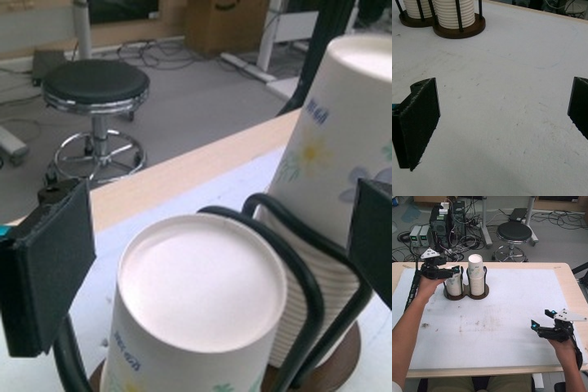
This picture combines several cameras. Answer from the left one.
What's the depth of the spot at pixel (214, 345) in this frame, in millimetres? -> About 100mm
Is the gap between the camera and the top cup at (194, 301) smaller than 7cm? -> No
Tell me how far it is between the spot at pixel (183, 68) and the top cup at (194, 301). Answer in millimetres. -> About 2367mm
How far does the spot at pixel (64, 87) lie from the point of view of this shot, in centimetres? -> About 99.0cm
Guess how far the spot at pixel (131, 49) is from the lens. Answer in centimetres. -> About 246.2cm
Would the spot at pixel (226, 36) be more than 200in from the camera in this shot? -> No
